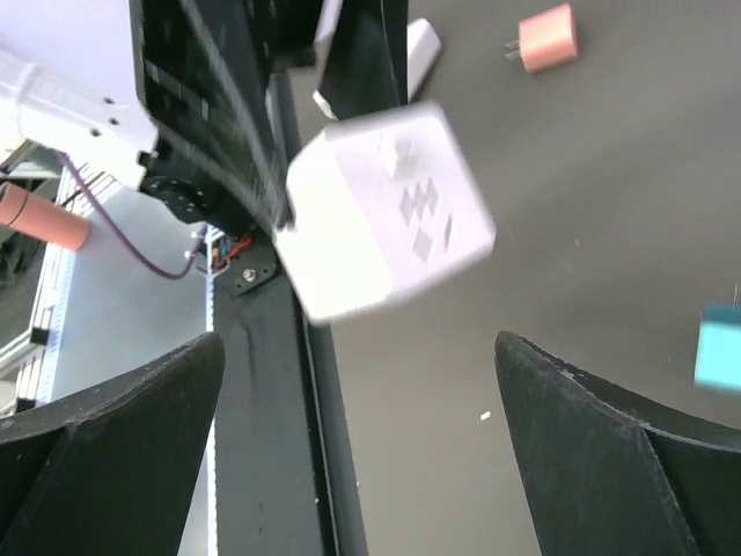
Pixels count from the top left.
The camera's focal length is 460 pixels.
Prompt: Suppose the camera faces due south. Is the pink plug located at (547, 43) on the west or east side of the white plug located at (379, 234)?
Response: West.

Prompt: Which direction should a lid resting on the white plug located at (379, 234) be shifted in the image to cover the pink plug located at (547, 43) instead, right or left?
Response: Right.

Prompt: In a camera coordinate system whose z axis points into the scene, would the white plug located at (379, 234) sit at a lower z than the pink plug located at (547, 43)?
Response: Yes.

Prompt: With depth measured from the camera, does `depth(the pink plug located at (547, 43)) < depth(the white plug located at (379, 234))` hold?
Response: No.

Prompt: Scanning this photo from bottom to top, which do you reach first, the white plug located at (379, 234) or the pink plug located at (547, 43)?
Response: The white plug.

